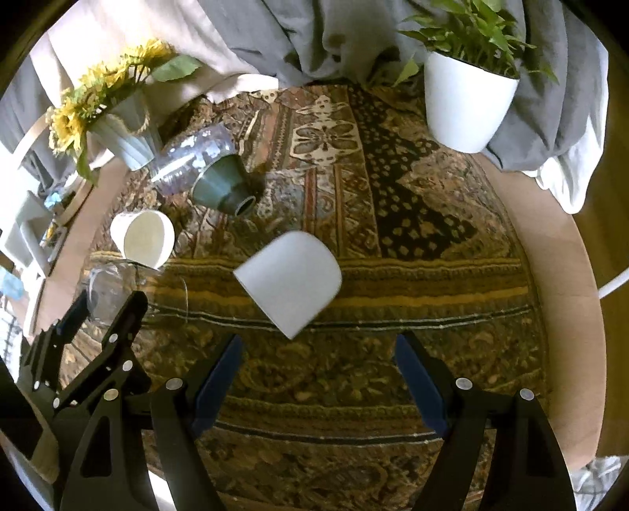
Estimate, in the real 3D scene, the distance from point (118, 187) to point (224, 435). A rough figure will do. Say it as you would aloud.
fifty-two centimetres
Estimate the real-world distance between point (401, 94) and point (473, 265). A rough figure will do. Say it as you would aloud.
thirty-five centimetres
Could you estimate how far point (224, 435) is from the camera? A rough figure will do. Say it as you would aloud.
seventeen centimetres
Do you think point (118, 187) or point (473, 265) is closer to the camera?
point (473, 265)
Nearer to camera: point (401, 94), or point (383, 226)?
point (383, 226)
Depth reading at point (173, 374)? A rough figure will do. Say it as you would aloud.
nineteen centimetres
